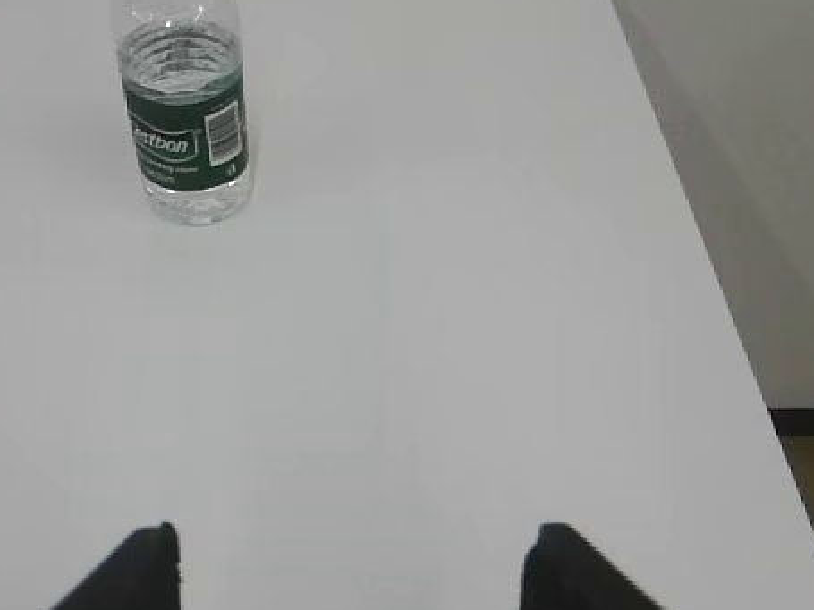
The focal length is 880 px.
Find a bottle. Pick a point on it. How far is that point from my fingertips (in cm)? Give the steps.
Where the fingertips would meet: pixel (346, 554), depth ≈ 12.1 cm
Bottle: pixel (174, 20), depth ≈ 37.6 cm
Forward = object depth − fingertip depth = 37.6 − 12.1 = 25.5 cm
Right of the fingertips ≈ -7.6 cm
Down from the fingertips ≈ -17.4 cm
Total distance = √(forward² + right² + down²) = √(25.5² + (-7.6)² + (-17.4)²) = 31.8 cm
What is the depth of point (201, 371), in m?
0.40
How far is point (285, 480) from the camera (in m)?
0.37
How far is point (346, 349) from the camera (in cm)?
41.1
